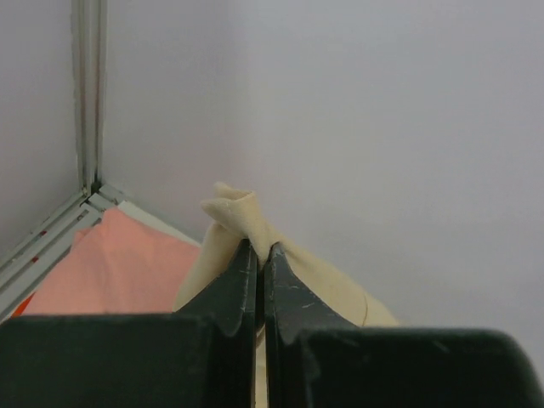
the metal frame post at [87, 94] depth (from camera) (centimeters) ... 55
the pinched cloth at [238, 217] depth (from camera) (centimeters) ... 14
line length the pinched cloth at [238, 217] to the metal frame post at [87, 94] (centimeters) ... 52
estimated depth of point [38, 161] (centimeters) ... 54
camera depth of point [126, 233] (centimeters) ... 59
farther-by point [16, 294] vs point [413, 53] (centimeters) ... 15
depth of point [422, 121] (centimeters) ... 42
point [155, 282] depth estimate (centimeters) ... 56
